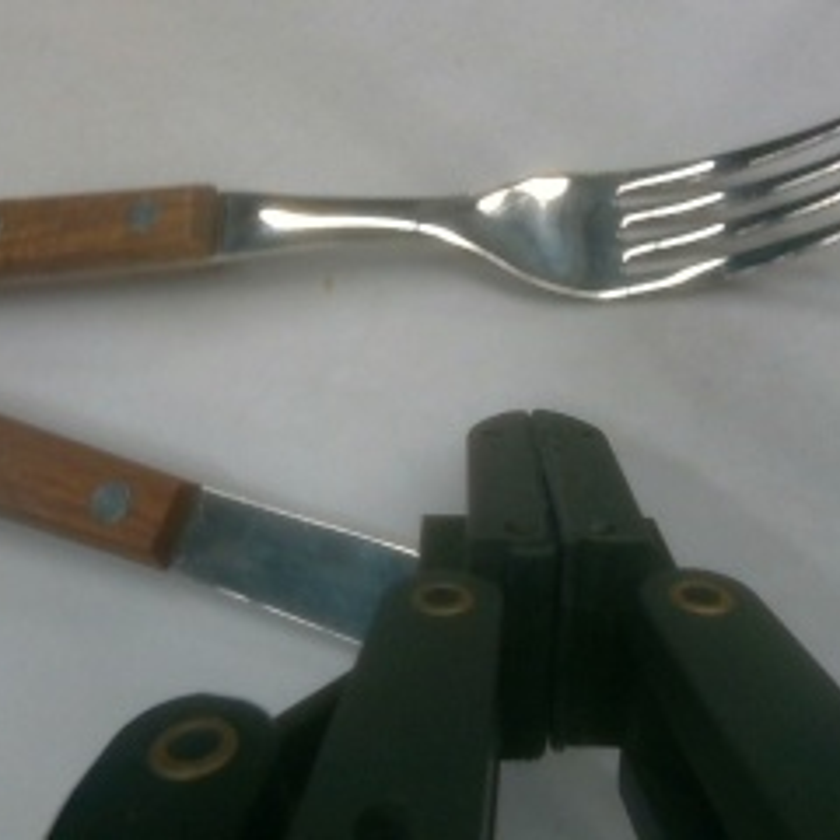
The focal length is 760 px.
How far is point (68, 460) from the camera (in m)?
0.11
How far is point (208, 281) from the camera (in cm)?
13.1
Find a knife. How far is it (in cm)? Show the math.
Pixel: (309, 568)
Opposite edges: (38, 528), (67, 442)
Apparent span = √((67 − 38)² + (528 − 442)²) = 91 px
True span ≈ 1.3 cm
Depth = focal length × true span ÷ apparent span = 760 × 1.3 ÷ 91 = 10.9 cm
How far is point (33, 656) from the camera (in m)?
0.11
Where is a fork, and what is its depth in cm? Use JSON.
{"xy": [600, 236], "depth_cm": 12.6}
